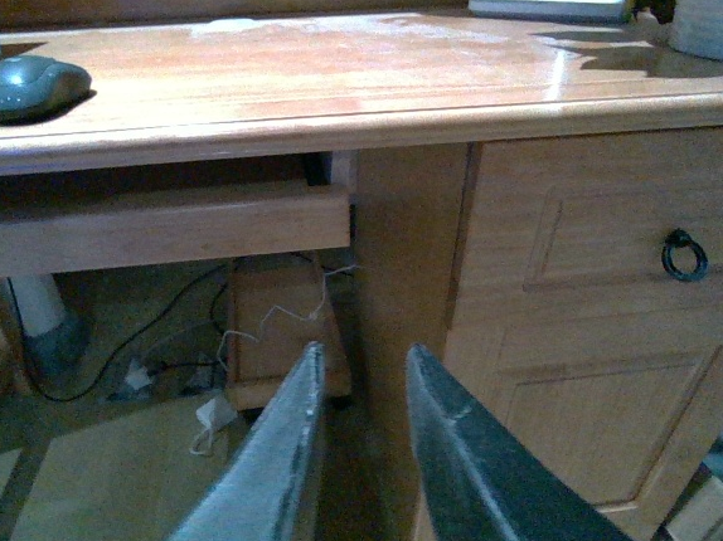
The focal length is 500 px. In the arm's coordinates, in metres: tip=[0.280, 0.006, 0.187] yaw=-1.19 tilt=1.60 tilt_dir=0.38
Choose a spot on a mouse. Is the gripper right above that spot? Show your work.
Mouse: at (24, 87)
Spot straight below the gripper: (360, 475)
Offset right in the picture ~ -0.210 m
Offset up in the picture ~ 0.270 m
Picture right, in the arm's axes = (cos(yaw), sin(yaw)) = (cos(-1.19), sin(-1.19)) = (0.372, -0.928)
Picture up, in the arm's axes = (-sin(yaw), cos(yaw)) = (0.928, 0.372)
Move = offset right * picture right + offset up * picture up = -0.210 * (0.372, -0.928) + 0.270 * (0.928, 0.372) = (0.172, 0.295) m
Target = tip + move = (0.280, 0.006) + (0.172, 0.295) = (0.452, 0.301) m
Length of the move = sqrt(0.172**2 + 0.295**2) = 0.341 m
Lined up (within 0.02 m)? 0.341 >= 0.02, so no
